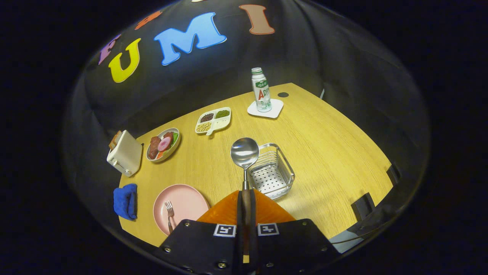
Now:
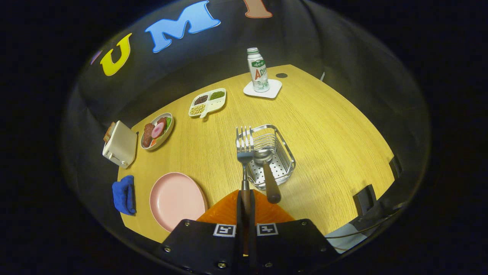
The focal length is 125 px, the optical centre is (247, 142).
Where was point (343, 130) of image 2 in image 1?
[340, 145]
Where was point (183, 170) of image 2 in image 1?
[188, 182]
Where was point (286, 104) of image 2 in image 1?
[286, 123]
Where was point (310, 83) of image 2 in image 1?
[310, 102]
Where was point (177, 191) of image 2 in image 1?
[182, 202]
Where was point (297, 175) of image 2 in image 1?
[297, 187]
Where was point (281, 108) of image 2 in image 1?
[282, 127]
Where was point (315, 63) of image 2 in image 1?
[315, 81]
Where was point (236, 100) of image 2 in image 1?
[241, 119]
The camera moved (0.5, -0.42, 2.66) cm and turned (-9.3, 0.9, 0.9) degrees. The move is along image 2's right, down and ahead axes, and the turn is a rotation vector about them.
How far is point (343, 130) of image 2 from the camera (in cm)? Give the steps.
Same point in image 1: (340, 145)
Lens distortion: too large to triangulate
Depth by eye ≈ 25.5 cm
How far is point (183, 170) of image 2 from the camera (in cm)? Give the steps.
Same point in image 1: (188, 182)
Lens distortion: too large to triangulate
Depth by eye ≈ 31.5 cm
